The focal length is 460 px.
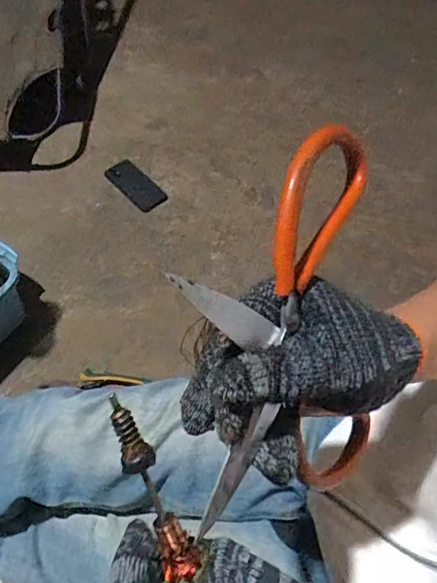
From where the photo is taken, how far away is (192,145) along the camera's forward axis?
1.122 metres

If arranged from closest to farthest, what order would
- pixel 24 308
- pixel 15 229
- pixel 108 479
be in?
pixel 108 479, pixel 24 308, pixel 15 229

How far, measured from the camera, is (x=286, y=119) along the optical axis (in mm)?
1241

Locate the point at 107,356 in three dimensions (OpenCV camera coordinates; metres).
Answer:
(-0.207, 0.121, 0.859)

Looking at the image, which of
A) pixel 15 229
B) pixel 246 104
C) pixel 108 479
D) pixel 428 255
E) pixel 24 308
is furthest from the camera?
pixel 246 104

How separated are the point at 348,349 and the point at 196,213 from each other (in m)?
0.847

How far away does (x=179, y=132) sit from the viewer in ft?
3.714

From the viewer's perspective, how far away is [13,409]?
0.542m

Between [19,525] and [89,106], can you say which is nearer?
[19,525]

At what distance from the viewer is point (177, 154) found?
109.2cm

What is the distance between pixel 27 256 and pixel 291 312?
2.626 feet

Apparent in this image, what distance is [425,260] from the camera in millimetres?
1057

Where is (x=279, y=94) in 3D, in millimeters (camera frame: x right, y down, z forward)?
(162, -525, 1221)

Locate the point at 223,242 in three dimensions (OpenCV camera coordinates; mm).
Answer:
(9, -108, 1012)

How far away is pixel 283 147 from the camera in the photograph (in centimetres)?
118.5

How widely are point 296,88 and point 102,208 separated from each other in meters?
0.631

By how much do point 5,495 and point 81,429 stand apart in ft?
0.359

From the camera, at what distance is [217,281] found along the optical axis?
3.139 feet

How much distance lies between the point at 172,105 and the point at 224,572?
3.720 ft

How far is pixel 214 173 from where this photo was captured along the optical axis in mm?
1098

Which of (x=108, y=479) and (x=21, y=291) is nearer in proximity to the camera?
(x=108, y=479)

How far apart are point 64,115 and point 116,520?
90.1cm

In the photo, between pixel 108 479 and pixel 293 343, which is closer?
pixel 293 343
